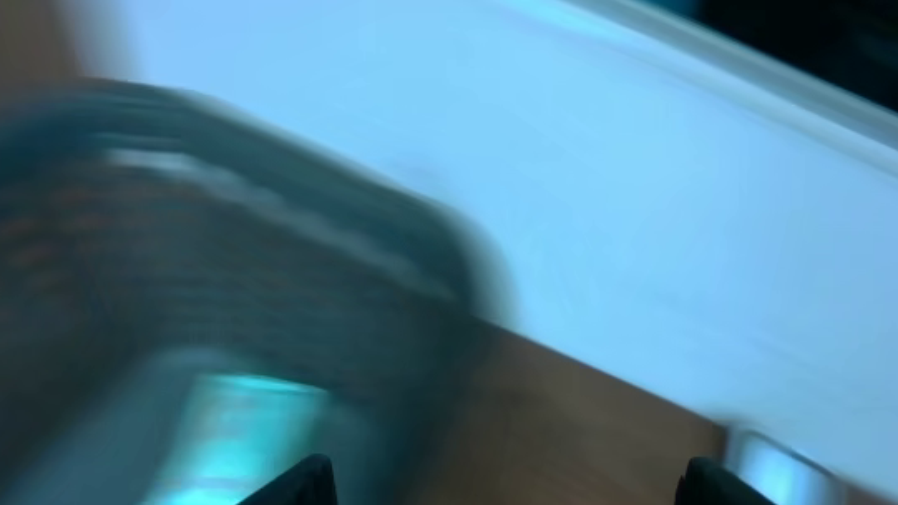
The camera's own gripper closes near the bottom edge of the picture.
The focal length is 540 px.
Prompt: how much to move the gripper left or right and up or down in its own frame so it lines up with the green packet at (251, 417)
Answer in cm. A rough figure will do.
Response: The sideways and vertical offset from the gripper's axis to the green packet at (251, 417) is 22 cm left and 23 cm down.

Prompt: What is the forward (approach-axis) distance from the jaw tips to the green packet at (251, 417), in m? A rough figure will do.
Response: I'd say 0.31 m.

